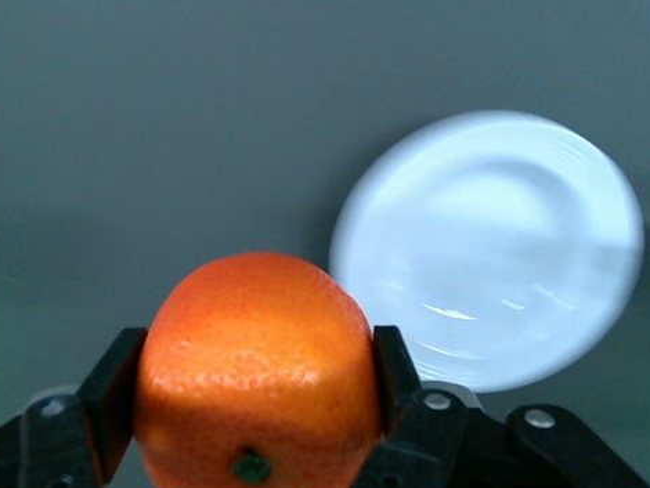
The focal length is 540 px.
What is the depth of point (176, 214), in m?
0.397
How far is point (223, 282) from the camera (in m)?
0.145
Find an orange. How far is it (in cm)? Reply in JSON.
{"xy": [259, 367], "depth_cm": 12.4}
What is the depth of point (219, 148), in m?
0.385
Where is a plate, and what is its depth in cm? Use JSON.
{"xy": [488, 248], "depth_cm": 40.6}
